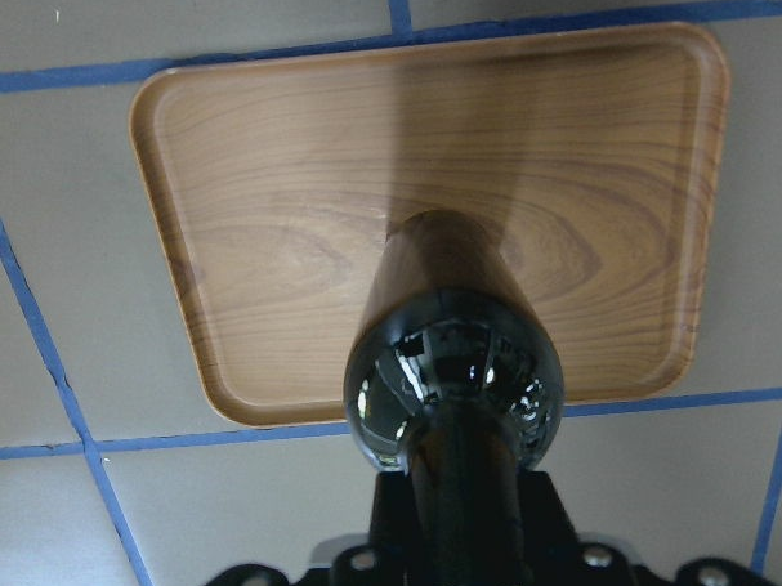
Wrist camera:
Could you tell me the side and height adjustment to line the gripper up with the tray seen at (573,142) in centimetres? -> Right: 7.2 cm / up: 12.2 cm
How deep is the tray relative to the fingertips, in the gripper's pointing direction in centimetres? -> 18.2 cm
